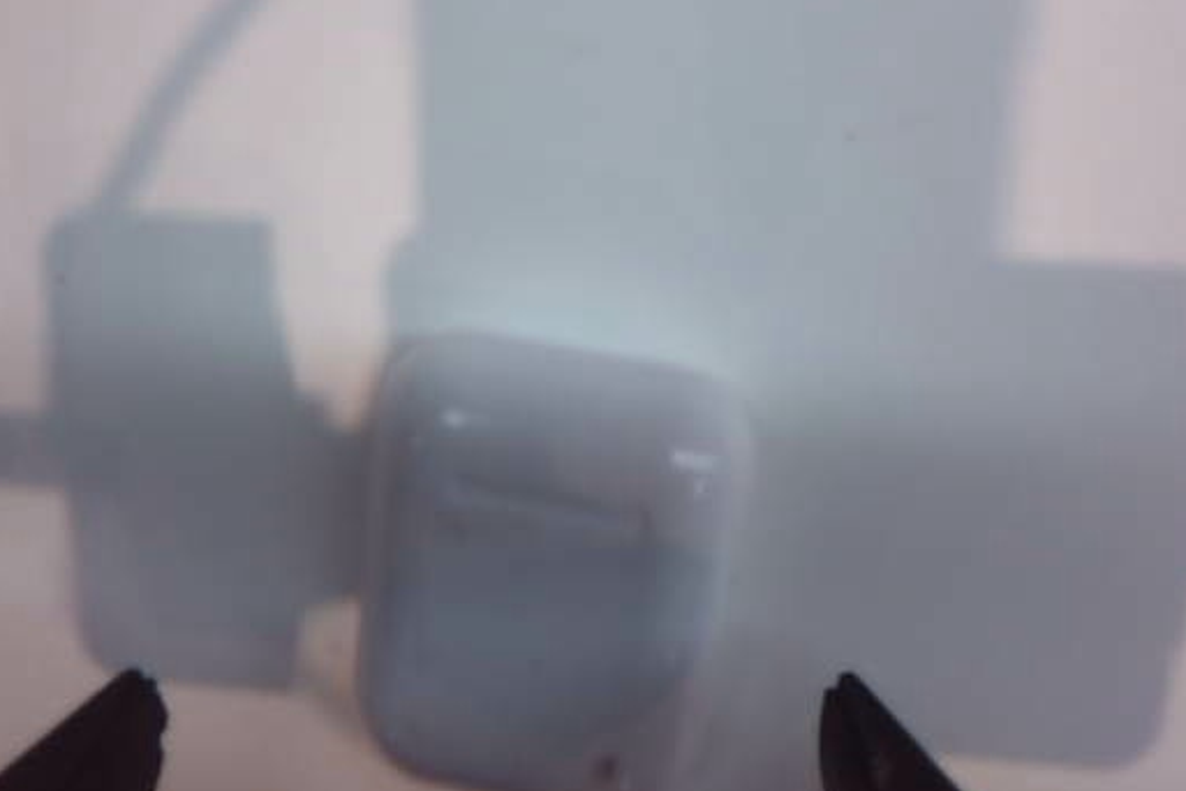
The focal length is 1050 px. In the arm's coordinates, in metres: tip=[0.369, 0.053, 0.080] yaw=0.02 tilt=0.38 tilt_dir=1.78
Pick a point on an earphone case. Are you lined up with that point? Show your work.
Earphone case: pixel (549, 563)
Where the gripper would land: (541, 580)
Error right in the picture: about 0.000 m
Error up in the picture: about 0.002 m
Picture right, in the arm's axes = (cos(yaw), sin(yaw)) = (cos(0.02), sin(0.02)) = (1.000, 0.020)
Picture up, in the arm's axes = (-sin(yaw), cos(yaw)) = (-0.020, 1.000)
Move = error right * picture right + error up * picture up = 0.000 * (1.000, 0.020) + 0.002 * (-0.020, 1.000) = (0.000, 0.002) m
Target = tip + move = (0.369, 0.053) + (0.000, 0.002) = (0.369, 0.055) m
Length of the move = sqrt(0.000^2 + 0.002^2) = 0.002 m
Lined up (within 0.02 m)? 0.002 < 0.02, so yes
